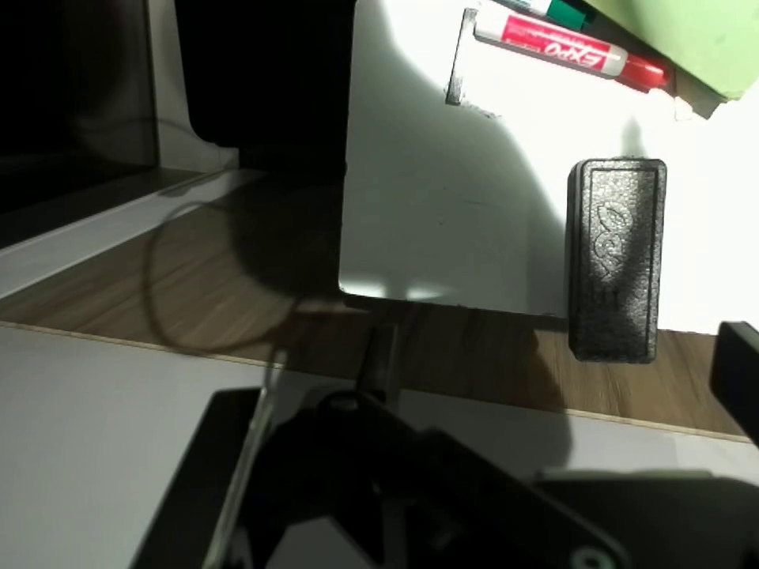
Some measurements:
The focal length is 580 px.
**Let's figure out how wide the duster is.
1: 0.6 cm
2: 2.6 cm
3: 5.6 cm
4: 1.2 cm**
3: 5.6 cm

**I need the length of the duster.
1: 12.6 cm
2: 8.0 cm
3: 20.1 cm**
1: 12.6 cm

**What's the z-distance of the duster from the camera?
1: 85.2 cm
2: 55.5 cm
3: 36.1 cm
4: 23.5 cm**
3: 36.1 cm

